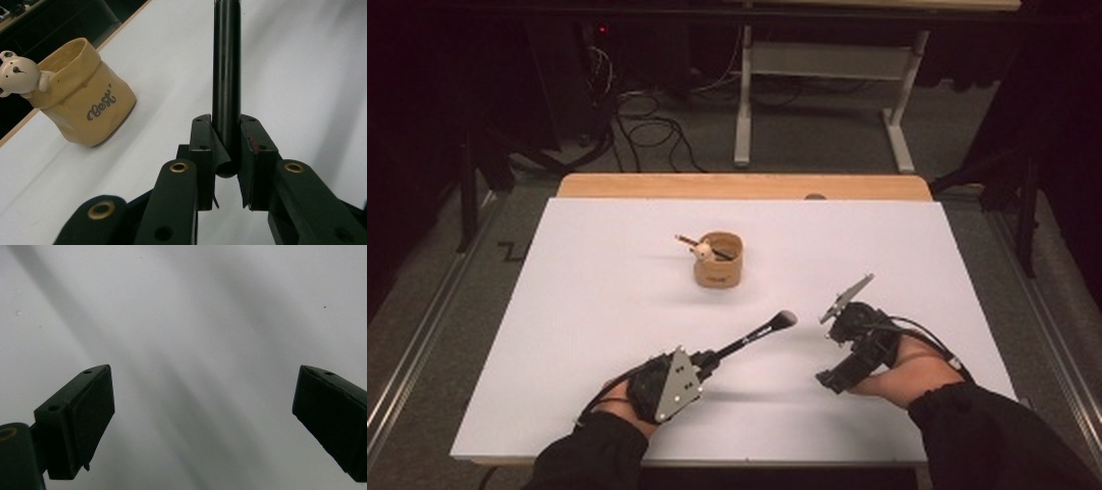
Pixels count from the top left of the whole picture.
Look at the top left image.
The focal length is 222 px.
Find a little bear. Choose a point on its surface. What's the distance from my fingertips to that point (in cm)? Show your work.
Where the fingertips would meet: pixel (221, 137), depth ~ 11.4 cm
Little bear: pixel (17, 74), depth ~ 16.0 cm
Forward = object depth - fingertip depth = 16.0 - 11.4 = 4.6 cm
Right of the fingertips ~ -14.4 cm
Down from the fingertips ~ -4.2 cm
Total distance = sqrt(forward**2 + right**2 + down**2) = sqrt(4.6**2 + (-14.4)**2 + (-4.2)**2) = 15.7 cm
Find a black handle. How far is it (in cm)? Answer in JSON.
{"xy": [227, 77], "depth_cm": 9.8}
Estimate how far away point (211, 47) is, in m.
0.255
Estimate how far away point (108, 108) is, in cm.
21.5
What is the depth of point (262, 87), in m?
0.184
